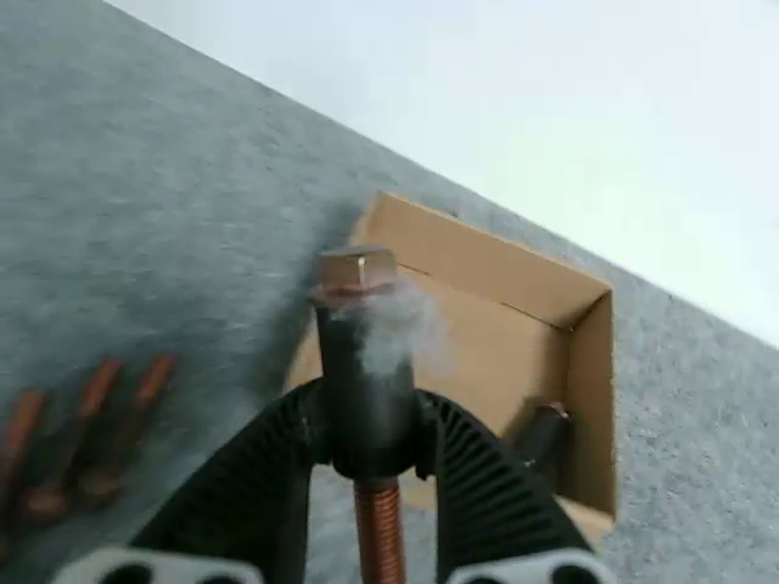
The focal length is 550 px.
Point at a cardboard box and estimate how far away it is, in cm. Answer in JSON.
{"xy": [528, 319], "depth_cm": 37.0}
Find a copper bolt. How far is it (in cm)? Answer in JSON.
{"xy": [101, 481], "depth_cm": 23.1}
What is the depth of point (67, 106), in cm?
36.6
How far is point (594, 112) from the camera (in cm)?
37.2
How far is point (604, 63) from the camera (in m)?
0.352
